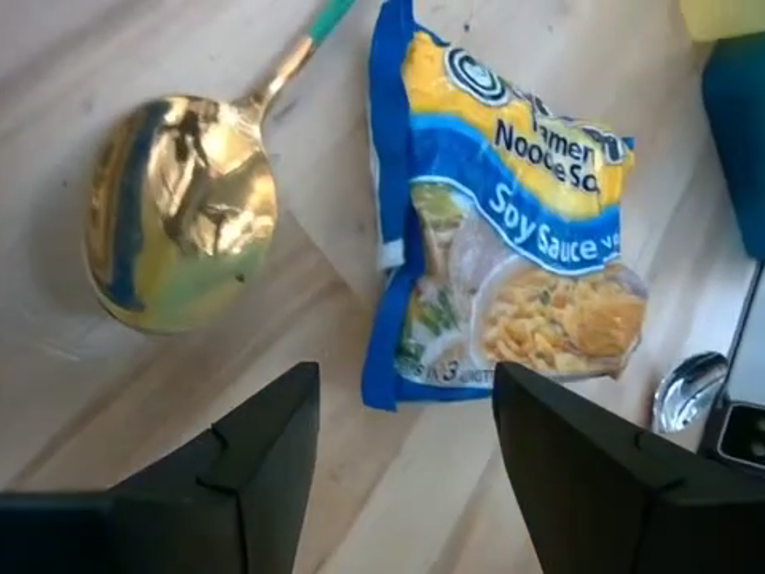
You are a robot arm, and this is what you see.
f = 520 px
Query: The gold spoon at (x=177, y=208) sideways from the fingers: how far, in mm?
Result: 46 mm to the left
